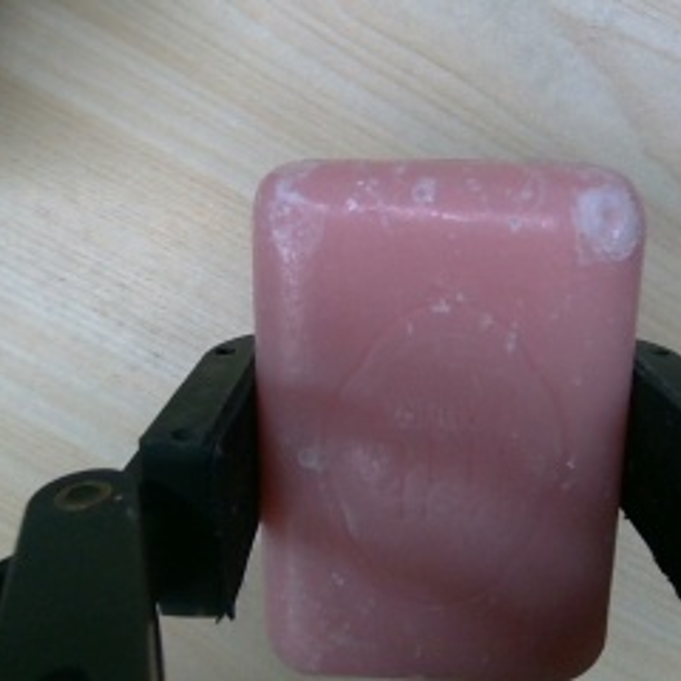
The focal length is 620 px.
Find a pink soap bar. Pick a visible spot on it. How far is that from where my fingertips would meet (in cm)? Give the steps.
Where the fingertips would meet: pixel (430, 376), depth: about 11.2 cm
Pink soap bar: pixel (446, 270), depth: about 7.6 cm
Forward = object depth - fingertip depth = 7.6 - 11.2 = -3.6 cm
Right of the fingertips: about -0.1 cm
Down from the fingertips: about -1.5 cm
Distance = sqrt(forward^2 + right^2 + down^2) = sqrt((-3.6)^2 + (-0.1)^2 + (-1.5)^2) = 3.9 cm
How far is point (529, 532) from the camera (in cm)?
8.2
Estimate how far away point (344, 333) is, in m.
0.078
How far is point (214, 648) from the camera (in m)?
0.176
